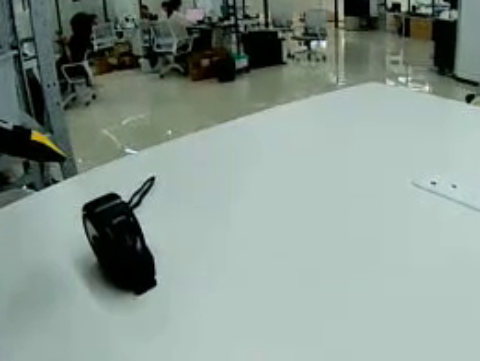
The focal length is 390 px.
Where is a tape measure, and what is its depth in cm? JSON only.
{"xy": [122, 242], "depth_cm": 37.0}
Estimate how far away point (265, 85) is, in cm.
422.9
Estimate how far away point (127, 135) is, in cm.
316.9
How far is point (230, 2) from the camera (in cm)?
514.8
